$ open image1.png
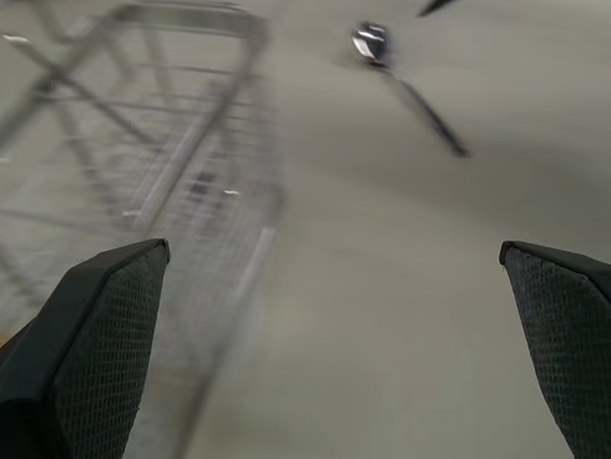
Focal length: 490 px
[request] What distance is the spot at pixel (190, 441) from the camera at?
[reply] 24 cm
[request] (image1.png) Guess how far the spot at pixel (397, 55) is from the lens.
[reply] 45 cm
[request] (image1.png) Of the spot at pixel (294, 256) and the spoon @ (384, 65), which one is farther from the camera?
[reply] The spoon @ (384, 65)
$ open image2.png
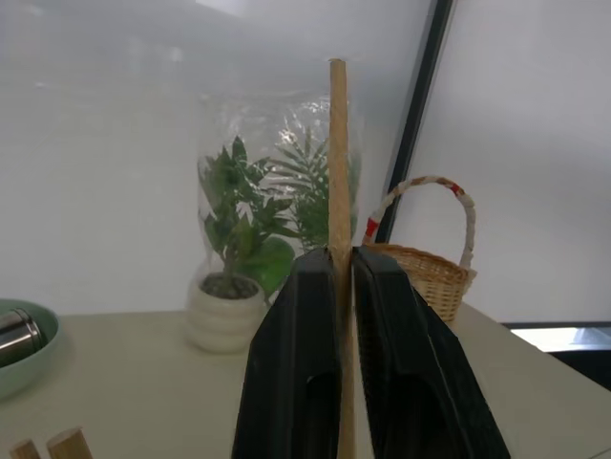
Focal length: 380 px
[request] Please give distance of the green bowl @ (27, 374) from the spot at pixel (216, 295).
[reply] 20 cm
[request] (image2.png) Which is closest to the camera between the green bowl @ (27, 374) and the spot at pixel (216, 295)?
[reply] The green bowl @ (27, 374)
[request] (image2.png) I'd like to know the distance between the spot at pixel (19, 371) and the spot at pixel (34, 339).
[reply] 4 cm
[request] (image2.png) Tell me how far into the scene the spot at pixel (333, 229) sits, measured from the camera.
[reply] 10 cm
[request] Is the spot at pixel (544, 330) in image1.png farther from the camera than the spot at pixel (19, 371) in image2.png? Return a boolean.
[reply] False
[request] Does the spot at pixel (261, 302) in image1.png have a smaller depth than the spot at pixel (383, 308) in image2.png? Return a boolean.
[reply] False
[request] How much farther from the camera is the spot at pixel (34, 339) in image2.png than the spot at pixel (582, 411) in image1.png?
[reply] 29 cm
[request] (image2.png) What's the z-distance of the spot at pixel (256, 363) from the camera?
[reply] 6 cm
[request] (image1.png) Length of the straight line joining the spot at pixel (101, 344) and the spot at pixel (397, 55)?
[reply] 43 cm
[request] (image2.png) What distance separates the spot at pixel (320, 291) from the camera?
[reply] 7 cm
